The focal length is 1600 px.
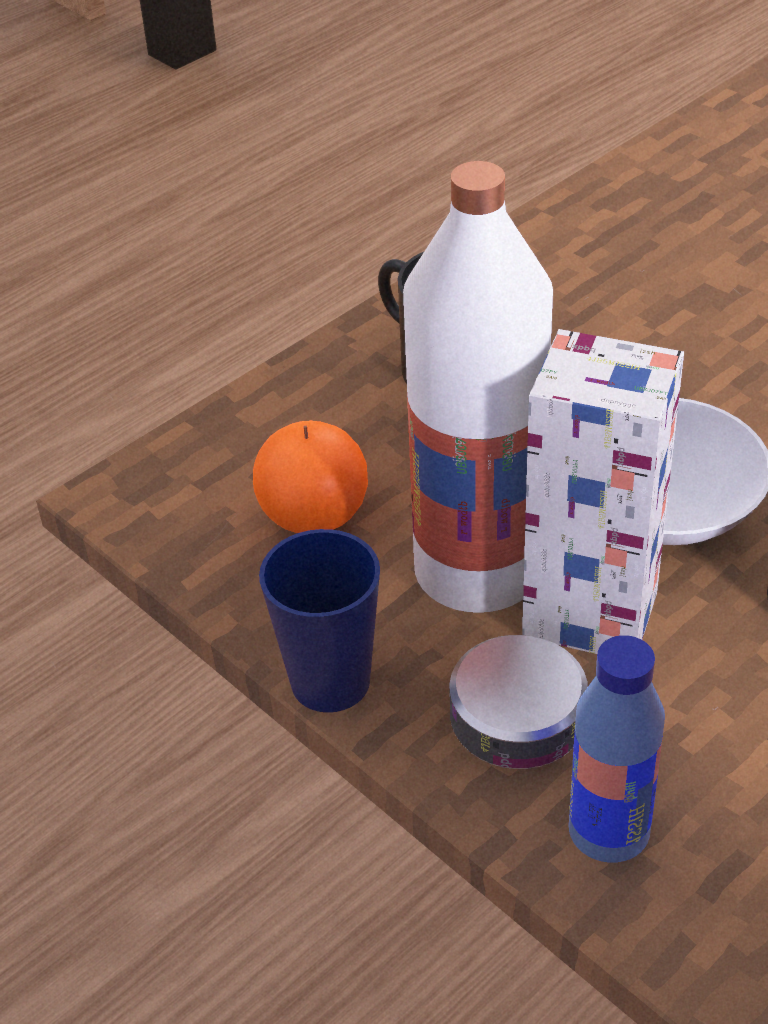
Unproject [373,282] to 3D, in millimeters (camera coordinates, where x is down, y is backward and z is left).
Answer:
(-370, -2584, 17)

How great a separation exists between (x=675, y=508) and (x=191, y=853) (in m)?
0.89

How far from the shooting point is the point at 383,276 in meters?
1.25

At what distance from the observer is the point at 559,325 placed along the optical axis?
4.246 feet

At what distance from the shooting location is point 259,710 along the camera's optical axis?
6.428 ft

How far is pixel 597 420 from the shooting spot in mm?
907

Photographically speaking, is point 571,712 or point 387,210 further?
point 387,210

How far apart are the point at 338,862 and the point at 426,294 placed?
3.352 feet

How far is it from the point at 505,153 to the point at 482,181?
2.02 meters

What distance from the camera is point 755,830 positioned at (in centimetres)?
94.1

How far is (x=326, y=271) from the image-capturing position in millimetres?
2611

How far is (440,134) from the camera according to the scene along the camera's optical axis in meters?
2.90

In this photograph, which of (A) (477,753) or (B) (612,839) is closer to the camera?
(B) (612,839)

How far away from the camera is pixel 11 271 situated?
104.24 inches

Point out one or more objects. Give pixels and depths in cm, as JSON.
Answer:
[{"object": "can", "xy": [516, 701], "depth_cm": 97.3}, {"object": "bottle", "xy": [616, 753], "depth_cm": 85.8}]

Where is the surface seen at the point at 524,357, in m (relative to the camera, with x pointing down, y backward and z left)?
(-0.090, -0.933, -0.082)

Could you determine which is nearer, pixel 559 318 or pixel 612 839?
pixel 612 839

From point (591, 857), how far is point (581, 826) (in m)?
0.03
